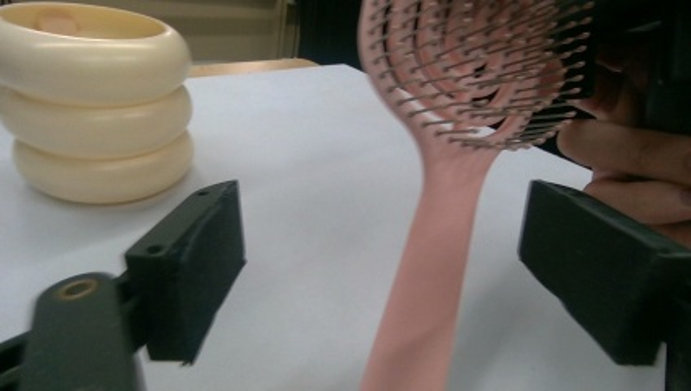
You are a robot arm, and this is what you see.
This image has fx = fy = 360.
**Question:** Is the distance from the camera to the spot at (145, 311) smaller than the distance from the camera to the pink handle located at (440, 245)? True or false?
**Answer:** true

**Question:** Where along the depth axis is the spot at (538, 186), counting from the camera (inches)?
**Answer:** 3.5 inches

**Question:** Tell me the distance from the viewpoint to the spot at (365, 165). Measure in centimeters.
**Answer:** 33.2 centimeters

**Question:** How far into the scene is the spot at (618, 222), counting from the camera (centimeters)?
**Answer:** 6.9 centimeters

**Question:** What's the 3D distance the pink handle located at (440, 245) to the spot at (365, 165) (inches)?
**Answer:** 8.8 inches

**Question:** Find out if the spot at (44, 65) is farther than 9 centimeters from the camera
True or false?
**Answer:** true

